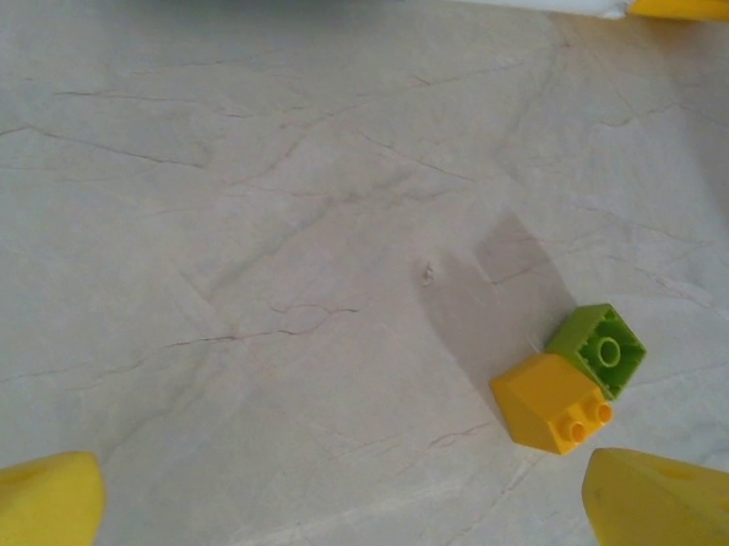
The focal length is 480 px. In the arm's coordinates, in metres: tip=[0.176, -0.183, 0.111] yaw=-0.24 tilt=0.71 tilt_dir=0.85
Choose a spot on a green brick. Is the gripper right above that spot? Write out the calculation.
Green brick: at (597, 342)
Spot straight below the gripper: (248, 426)
Gap right in the image ~ 0.151 m
Gap up in the image ~ 0.032 m
Image right, in the arm's axes = (cos(yaw), sin(yaw)) = (cos(-0.24), sin(-0.24)) = (0.971, -0.238)
Image up, in the arm's axes = (-sin(yaw), cos(yaw)) = (0.238, 0.971)
Move = gap right * image right + gap up * image up = 0.151 * (0.971, -0.238) + 0.032 * (0.238, 0.971) = (0.154, -0.005) m
Goal = tip + move = (0.176, -0.183) + (0.154, -0.005) = (0.330, -0.188) m
Length of the move = sqrt(0.154**2 + (-0.005)**2) = 0.154 m
Lined up (within 0.02 m)? 0.154 >= 0.02, so no
